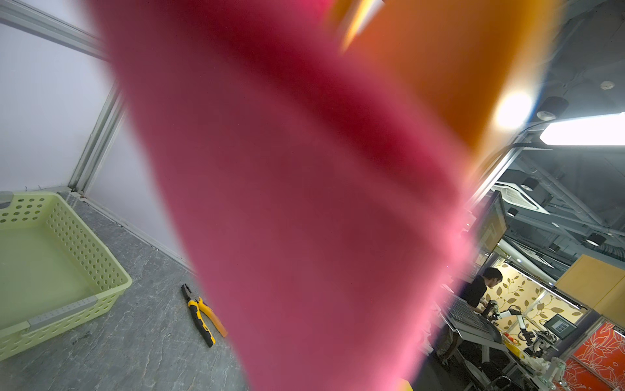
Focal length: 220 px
Input: Would you say the point at [169, 309] or the point at [127, 178] is farther from the camera?
Output: The point at [127, 178]
Input: ok so the point at [86, 67] and the point at [468, 320], which one is further away from the camera in this shot
Output: The point at [468, 320]
Input: How far off is the point at [104, 90] from whoever took this picture, in inches?
Output: Around 23.6 inches
Input: Check whether the distance from the camera to the point at [65, 374] is below 7 inches. Write 1 for yes and 0 for no.
Output: 0
Input: Depth of the point at [125, 233] from the viewer, in inches?
Output: Around 25.2 inches
Input: Quick check: how far is the point at [169, 309] from the point at [468, 320], in inches?
Output: Around 34.3 inches
